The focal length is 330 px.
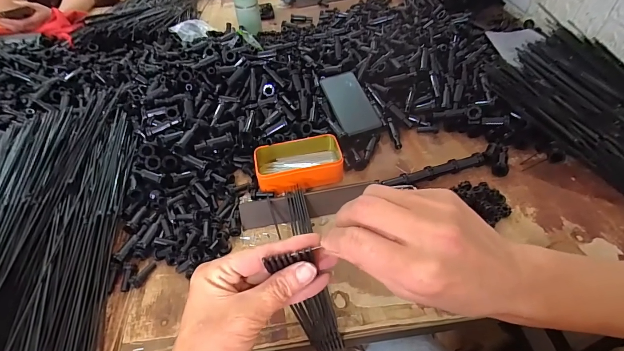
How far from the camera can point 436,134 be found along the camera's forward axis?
0.627 meters

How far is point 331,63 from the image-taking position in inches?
28.28

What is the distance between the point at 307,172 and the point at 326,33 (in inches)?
19.74

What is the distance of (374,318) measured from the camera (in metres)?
0.416

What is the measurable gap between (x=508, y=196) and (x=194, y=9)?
3.233 ft

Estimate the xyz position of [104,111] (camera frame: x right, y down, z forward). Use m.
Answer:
(-0.393, -0.121, 0.629)

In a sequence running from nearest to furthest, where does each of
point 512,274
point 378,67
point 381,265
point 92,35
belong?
point 381,265 < point 512,274 < point 378,67 < point 92,35

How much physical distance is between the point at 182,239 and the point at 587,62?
764 mm

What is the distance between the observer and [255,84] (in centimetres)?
69.1

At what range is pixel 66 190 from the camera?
0.530m

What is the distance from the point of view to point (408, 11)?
84.3 centimetres

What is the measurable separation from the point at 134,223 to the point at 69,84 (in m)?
0.419

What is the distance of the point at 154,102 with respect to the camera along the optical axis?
2.051 ft

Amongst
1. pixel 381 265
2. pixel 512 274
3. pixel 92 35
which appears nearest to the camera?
pixel 381 265

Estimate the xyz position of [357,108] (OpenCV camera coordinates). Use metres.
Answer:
(0.086, -0.127, 0.630)

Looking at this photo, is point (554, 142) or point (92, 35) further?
point (92, 35)

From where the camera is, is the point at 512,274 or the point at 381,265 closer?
the point at 381,265

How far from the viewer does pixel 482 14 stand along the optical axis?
0.864 m

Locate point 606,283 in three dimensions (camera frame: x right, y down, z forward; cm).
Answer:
(20.1, 7.4, 22.7)

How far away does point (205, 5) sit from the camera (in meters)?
1.072

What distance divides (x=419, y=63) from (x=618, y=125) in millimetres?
342

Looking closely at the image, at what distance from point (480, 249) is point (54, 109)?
0.786 meters
